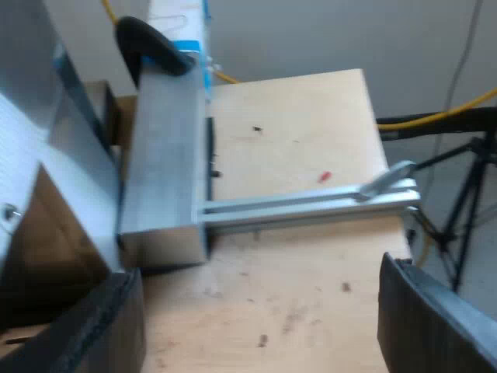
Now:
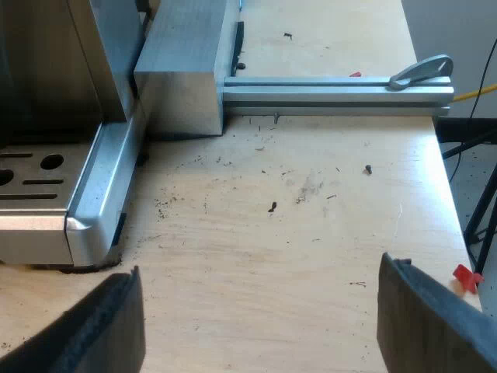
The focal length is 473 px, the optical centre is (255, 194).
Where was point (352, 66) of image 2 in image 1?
[321, 163]
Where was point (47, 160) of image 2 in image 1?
hidden
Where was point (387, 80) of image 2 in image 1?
[356, 189]
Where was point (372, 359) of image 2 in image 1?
out of view
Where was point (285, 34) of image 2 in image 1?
[254, 128]
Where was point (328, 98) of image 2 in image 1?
[301, 214]
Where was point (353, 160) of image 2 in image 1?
[332, 276]
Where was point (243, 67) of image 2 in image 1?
[218, 175]
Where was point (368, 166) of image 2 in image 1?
[345, 283]
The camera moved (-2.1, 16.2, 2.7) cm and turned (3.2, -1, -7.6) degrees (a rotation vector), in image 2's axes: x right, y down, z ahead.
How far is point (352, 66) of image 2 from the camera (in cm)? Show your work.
Match in image 1: (321, 163)
Lens distortion: small
Corrected for the turn = (321, 163) rotated by (-3.2, 1, 7.6) degrees = (331, 199)
Shift in y = 199 - 66 = 133 px
Pixels from centre = 199 - 194 = 5 px
Depth = (focal length · move down - pixels from centre · move ahead) / shift = (473 · 16.2 - 5 · 2.7) / 133 = (7662.6 - 13.5) / 133 = 7649.1 / 133 = 57.5 cm
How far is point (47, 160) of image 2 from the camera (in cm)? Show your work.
Match in image 1: hidden, so can't triangulate
Estimated depth ≈ 41.5 cm
